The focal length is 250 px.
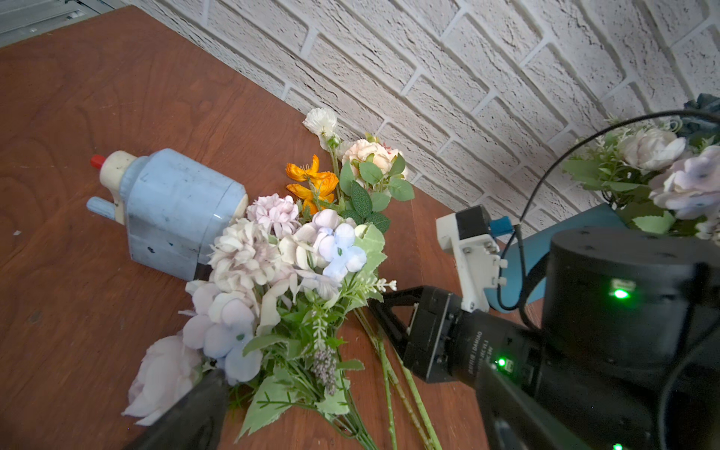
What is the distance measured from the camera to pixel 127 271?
196 mm

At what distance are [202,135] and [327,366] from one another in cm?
29.4

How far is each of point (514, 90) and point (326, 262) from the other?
0.481 m

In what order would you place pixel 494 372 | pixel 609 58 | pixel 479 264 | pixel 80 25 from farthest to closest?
pixel 609 58 → pixel 80 25 → pixel 479 264 → pixel 494 372

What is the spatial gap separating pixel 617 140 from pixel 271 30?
50.4 cm

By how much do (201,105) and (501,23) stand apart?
452 mm

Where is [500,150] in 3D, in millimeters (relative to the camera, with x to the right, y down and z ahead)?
(310, -165, 530)

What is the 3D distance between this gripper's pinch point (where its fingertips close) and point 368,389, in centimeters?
18.5

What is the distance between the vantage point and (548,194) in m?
0.607

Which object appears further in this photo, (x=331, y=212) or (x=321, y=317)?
(x=331, y=212)

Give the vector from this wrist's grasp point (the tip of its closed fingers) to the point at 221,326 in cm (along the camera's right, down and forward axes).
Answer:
(-8.0, 0.1, 5.9)

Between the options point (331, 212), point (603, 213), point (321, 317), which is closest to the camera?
point (321, 317)

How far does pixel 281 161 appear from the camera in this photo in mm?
361

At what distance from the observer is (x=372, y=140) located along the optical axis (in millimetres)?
456

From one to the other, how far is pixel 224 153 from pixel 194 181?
16.6cm

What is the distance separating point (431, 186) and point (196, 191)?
20.66 inches

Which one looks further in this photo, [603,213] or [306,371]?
[603,213]

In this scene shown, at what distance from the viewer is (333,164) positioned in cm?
42.4

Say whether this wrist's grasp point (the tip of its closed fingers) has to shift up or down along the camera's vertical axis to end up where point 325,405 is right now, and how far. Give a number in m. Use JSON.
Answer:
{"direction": "down", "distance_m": 0.072}

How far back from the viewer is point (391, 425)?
0.788ft

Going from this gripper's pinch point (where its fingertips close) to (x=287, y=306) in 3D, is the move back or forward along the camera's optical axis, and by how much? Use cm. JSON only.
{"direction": "forward", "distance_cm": 9.0}

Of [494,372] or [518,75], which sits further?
[518,75]

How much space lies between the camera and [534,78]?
43.4cm

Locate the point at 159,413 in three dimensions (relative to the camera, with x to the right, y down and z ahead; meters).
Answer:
(-0.107, 0.092, 0.139)

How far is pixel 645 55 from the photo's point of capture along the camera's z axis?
1.321 feet

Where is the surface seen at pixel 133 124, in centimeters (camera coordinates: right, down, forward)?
(-23.2, -10.9, 26.5)

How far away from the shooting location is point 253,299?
15.4 centimetres
